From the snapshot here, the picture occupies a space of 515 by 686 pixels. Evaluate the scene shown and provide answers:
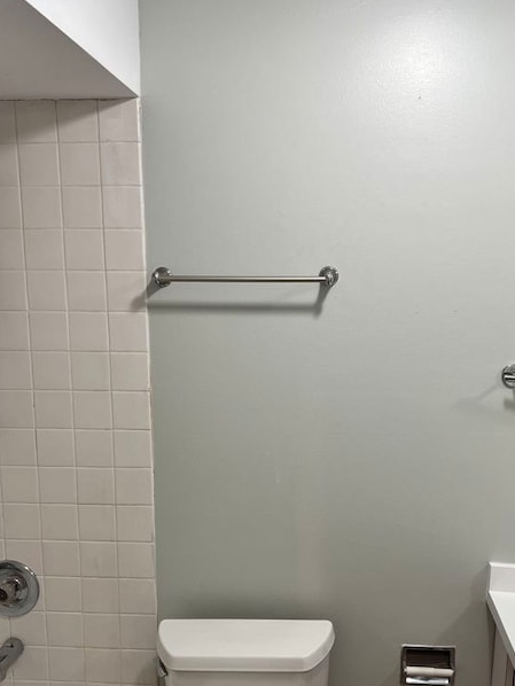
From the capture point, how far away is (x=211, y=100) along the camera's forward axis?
5.47 ft

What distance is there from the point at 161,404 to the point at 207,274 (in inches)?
14.0

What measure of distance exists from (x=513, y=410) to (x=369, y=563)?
1.80 feet

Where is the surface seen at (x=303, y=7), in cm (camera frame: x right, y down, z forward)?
(11, -77, 163)

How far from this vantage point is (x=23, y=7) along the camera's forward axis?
3.59 ft

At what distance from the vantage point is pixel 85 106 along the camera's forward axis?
1689 mm

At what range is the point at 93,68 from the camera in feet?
4.72

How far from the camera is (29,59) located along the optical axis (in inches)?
54.2

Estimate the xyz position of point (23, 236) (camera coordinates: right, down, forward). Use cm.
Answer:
(-58, -26, 173)

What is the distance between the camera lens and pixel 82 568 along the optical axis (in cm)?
181

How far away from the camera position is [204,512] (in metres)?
1.77

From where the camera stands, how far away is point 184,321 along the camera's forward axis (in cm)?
173

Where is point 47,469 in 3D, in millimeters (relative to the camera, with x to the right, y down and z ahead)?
(-558, 339, 1790)

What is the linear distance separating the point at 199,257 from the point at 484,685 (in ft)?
4.52

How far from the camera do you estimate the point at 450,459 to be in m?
1.70

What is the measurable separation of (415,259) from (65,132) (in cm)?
90

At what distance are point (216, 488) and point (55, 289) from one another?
25.8 inches

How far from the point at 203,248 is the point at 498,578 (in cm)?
114
